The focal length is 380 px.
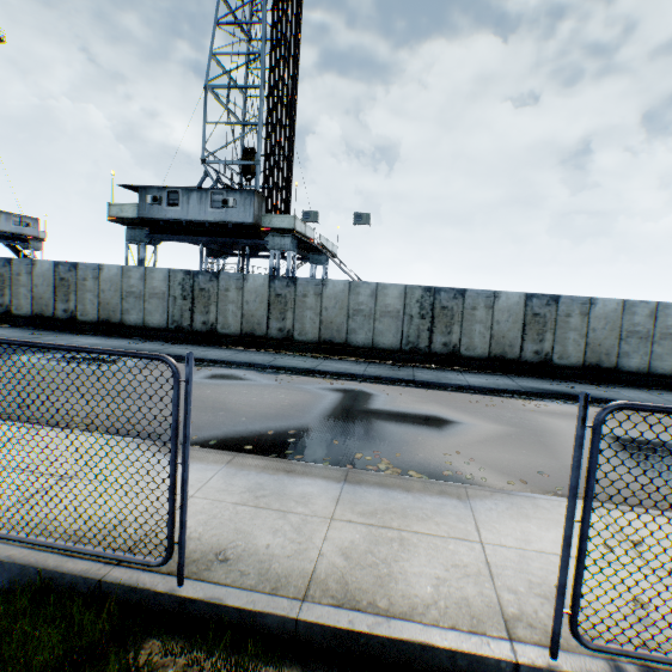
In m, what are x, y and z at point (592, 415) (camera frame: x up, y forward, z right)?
(-2.35, 11.09, 7.60)

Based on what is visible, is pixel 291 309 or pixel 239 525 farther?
pixel 291 309

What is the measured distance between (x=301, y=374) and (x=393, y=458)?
7166mm

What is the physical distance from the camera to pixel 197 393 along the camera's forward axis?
10813 millimetres

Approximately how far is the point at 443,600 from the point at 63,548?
373 centimetres

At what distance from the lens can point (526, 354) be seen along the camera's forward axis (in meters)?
15.6

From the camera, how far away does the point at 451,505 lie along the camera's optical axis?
5.41 meters

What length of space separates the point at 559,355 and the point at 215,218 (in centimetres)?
1837

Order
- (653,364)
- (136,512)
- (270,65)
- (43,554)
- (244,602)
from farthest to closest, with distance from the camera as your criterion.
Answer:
(270,65)
(653,364)
(136,512)
(43,554)
(244,602)

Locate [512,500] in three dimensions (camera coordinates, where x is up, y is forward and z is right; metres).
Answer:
(-2.42, 5.63, 2.61)

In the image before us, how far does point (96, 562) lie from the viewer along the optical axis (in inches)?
158

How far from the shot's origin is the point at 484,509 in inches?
210

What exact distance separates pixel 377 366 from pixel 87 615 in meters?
12.7

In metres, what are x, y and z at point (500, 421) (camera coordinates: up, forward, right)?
(-2.25, 9.99, 4.35)

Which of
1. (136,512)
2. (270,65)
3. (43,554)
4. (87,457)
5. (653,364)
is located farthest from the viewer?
(270,65)

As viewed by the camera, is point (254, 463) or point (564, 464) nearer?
point (254, 463)

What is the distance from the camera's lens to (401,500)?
547 cm

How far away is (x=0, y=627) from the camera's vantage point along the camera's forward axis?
3.23 m

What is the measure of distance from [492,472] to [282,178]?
26.6 metres

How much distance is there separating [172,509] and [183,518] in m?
0.13

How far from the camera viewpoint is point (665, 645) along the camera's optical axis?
3.33 metres

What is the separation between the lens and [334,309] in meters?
16.9

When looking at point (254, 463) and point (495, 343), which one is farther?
point (495, 343)
